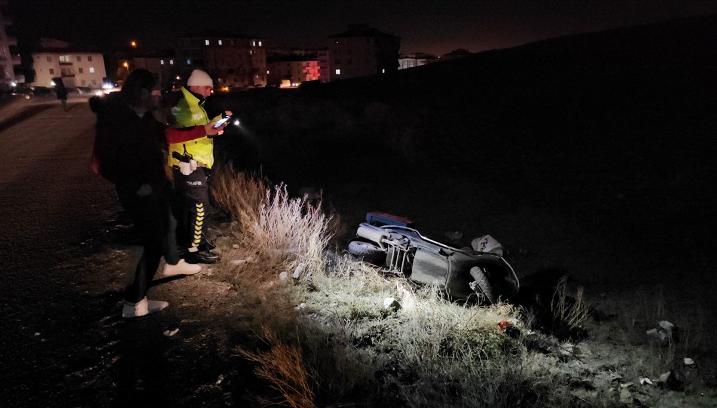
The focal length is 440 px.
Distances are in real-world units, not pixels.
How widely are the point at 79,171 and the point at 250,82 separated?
67.7 m

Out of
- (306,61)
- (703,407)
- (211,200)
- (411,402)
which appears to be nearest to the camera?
(411,402)

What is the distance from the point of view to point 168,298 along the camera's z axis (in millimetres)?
3666

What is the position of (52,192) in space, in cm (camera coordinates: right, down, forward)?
(-448, -17, 647)

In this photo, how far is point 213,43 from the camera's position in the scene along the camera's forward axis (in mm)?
68188

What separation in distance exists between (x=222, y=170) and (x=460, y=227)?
4.32 m

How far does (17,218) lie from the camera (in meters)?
5.36

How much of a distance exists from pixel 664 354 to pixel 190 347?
388 cm

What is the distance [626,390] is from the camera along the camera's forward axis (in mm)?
3246

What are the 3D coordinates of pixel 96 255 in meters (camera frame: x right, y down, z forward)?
(-2.59, 0.51, 4.38)

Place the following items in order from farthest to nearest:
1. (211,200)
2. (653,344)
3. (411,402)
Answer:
(211,200) → (653,344) → (411,402)

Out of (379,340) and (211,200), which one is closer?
(379,340)

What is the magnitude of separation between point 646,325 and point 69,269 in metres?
5.58

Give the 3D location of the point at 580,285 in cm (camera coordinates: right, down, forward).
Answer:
(279, 103, 556)

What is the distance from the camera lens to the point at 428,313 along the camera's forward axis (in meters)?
3.47

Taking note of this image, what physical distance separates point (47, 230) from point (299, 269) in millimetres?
3063

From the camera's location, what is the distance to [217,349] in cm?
302

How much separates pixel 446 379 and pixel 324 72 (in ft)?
244

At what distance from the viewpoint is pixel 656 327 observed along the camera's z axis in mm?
4312

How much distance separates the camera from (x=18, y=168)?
7934mm

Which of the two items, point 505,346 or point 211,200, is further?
point 211,200

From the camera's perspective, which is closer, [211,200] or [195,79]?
[195,79]

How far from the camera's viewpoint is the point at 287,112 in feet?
62.3
